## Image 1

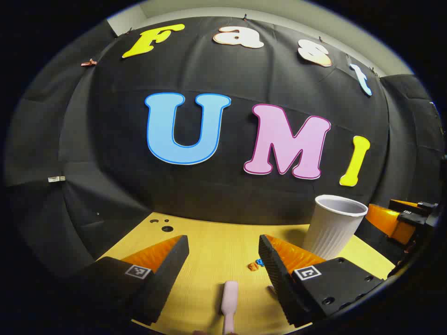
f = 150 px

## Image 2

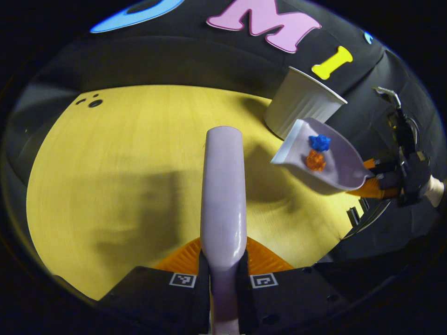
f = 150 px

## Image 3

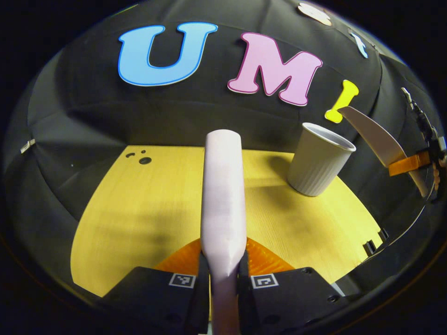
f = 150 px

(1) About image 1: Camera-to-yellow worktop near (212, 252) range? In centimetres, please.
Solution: 46.4 centimetres
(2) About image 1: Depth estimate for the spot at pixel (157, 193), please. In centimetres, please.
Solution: 61.5 centimetres
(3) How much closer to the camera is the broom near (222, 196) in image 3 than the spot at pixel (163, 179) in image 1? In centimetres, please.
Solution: 48.1 centimetres
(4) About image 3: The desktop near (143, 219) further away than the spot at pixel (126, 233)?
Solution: yes
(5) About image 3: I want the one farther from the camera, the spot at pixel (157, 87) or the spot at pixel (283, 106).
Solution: the spot at pixel (283, 106)
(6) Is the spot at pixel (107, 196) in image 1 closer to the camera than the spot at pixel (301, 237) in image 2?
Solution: no
